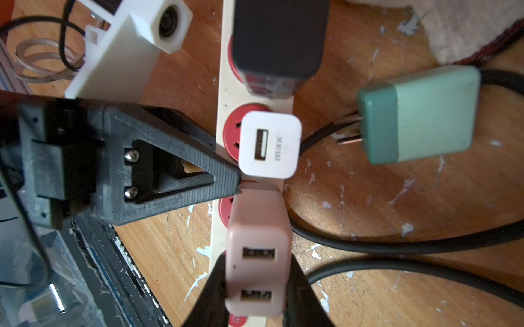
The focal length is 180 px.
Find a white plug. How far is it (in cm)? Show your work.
Position in the image: (271, 131)
Opposite edges: (240, 142), (299, 147)
Size in the image = sqrt((299 - 240)^2 + (147 - 142)^2) = 59 px
True size: about 2.7 cm
Distance = focal length * true size / size in the image = 180 * 2.7 / 59 = 8.2 cm
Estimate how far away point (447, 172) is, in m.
0.113
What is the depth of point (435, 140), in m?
0.093
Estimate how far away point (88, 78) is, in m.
0.110
